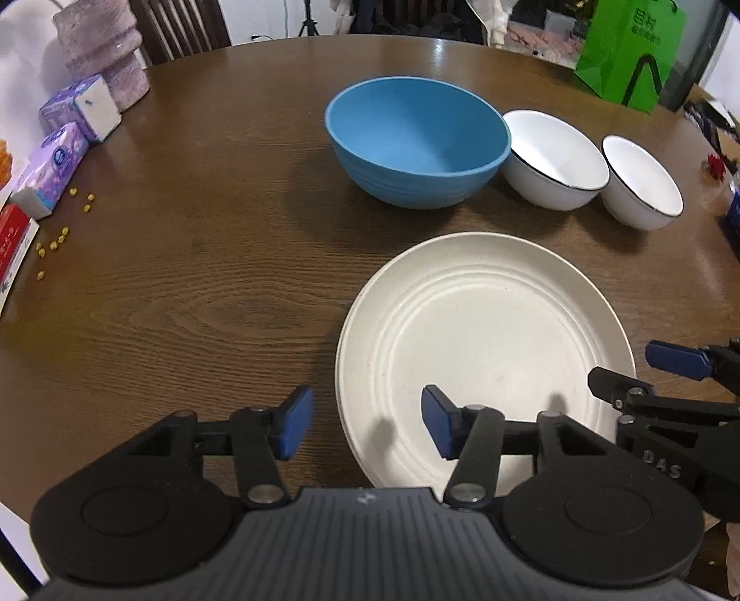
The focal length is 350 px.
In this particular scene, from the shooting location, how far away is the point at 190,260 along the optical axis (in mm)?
279

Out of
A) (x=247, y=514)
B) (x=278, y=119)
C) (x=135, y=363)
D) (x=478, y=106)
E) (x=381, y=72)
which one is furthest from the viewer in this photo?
(x=381, y=72)

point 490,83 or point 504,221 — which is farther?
point 490,83

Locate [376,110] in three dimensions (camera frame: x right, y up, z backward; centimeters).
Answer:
(0.9, 19.4, -30.0)

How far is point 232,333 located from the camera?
0.822 ft

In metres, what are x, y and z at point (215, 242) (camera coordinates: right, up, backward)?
(-0.137, 0.059, -0.287)

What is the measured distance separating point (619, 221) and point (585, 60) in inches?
18.03

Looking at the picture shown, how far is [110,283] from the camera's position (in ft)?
0.884

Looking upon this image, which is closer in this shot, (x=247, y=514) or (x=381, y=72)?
(x=247, y=514)

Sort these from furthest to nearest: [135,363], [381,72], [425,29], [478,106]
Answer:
[425,29] → [381,72] → [478,106] → [135,363]

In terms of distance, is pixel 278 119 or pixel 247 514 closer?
pixel 247 514

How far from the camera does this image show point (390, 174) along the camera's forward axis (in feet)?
0.742

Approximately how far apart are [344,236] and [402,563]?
0.269 m

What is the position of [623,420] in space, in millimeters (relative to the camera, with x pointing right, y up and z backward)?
(122, -53, -125)

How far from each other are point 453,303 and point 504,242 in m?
0.061

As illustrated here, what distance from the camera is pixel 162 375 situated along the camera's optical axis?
23.4 cm

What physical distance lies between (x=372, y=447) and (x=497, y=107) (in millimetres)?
454

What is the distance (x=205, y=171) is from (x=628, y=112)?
74.5 cm

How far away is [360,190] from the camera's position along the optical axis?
31.4 centimetres

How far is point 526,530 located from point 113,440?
292 mm

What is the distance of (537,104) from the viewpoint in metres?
0.413

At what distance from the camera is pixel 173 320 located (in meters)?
0.254

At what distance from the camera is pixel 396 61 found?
0.452m
